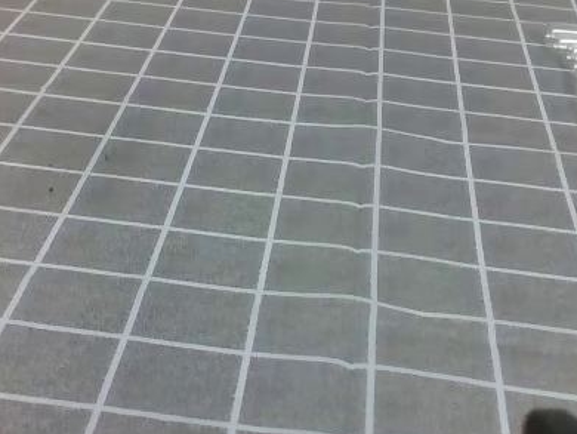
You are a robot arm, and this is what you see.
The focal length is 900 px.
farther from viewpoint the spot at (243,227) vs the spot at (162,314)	spot at (243,227)
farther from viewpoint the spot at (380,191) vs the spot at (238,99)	spot at (238,99)
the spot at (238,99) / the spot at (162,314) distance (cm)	19.8
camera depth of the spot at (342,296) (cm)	36.8
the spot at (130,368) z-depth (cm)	32.1
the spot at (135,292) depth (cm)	35.8
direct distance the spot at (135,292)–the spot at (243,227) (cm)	6.8
